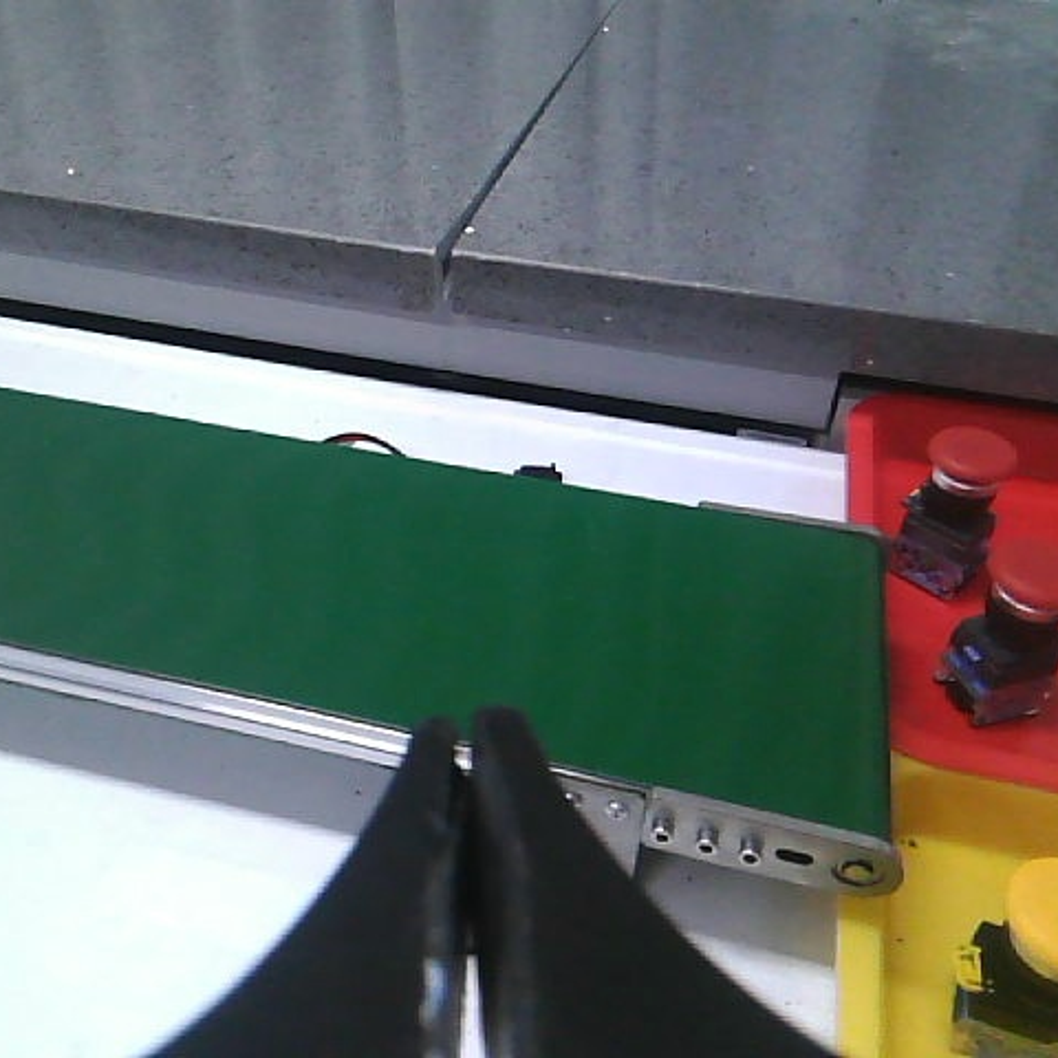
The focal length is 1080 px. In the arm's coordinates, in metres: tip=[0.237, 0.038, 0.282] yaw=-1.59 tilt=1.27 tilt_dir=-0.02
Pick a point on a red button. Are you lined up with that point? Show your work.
Red button: pixel (1043, 574)
Where the gripper would land, going straight down: below the image
Offset right in the image ≈ 0.215 m
Offset up in the image ≈ 0.246 m
Image right, in the arm's axes = (cos(yaw), sin(yaw)) = (cos(-1.59), sin(-1.59)) = (-0.019, -1.000)
Image up, in the arm's axes = (-sin(yaw), cos(yaw)) = (1.000, -0.019)
Move = offset right · image right + offset up · image up = 0.215 · (-0.019, -1.000) + 0.246 · (1.000, -0.019) = (0.242, -0.220) m
Goal = tip + move = (0.237, 0.038) + (0.242, -0.220) = (0.479, -0.182) m
Length of the move = √(0.242² + (-0.220)²) = 0.327 m
Lined up (within 0.02 m)? 0.327 ≥ 0.02, so no
